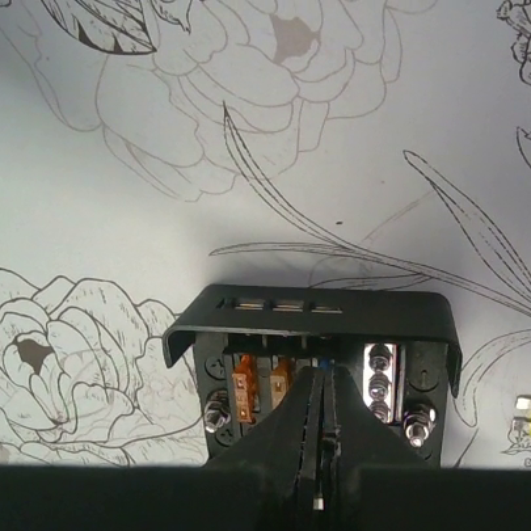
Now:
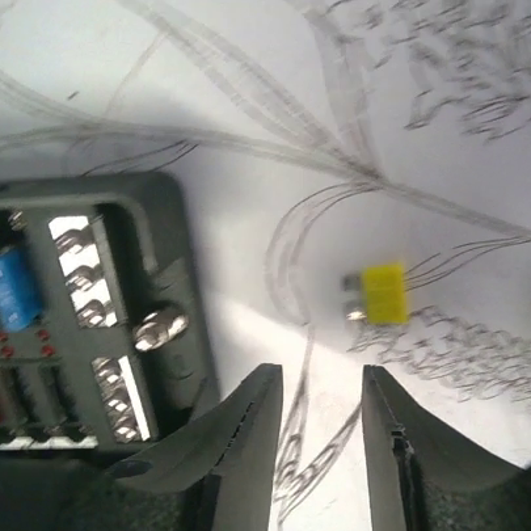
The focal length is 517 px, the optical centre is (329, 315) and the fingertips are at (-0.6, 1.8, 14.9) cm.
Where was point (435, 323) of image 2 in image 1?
out of view
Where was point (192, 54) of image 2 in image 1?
[448, 213]
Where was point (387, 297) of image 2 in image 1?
out of view
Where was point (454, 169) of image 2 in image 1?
out of view
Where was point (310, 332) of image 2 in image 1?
[474, 433]
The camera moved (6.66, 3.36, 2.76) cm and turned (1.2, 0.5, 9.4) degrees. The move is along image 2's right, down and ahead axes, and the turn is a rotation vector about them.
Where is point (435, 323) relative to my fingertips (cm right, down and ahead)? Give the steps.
Match in image 1: out of view, so can't triangulate
Depth: about 16.4 cm
Right of the camera = (x - centre x) * depth / focal length = (435 - 329) * 16.4 / 517 = 3.4 cm
Down from the camera = (y - centre y) * depth / focal length = (323 - 315) * 16.4 / 517 = 0.3 cm
Offset = (right, down, depth) - fingertips = (3.4, 0.3, 16.4) - (-0.6, 1.8, 14.9) = (4.0, -1.5, 1.5) cm
Would closing now pinch that exact spot? no
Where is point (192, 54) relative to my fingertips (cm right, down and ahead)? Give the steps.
Match in image 1: (448, 213)
Lens distortion: small
Corrected for the turn = (448, 213) rotated by (-1.2, -0.5, -9.4) degrees = (426, 207)
Parallax in x = 426 - 192 = 234 px
Pixels from centre = 426 - 329 = 97 px
Depth = (focal length * move right - pixels from centre * move ahead) / parallax = (517 * 6.66 - 97 * 2.76) / 234 = (3443.22 - 267.72) / 234 = 3175.5 / 234 = 13.6 cm
Right of the camera = (x - centre x) * depth / focal length = (192 - 329) * 13.6 / 517 = -3.6 cm
Down from the camera = (y - centre y) * depth / focal length = (54 - 315) * 13.6 / 517 = -6.9 cm
Offset = (right, down, depth) - fingertips = (-3.6, -6.9, 13.6) - (-0.6, 1.8, 14.9) = (-3.0, -8.7, -1.3) cm
Would closing now pinch that exact spot? no
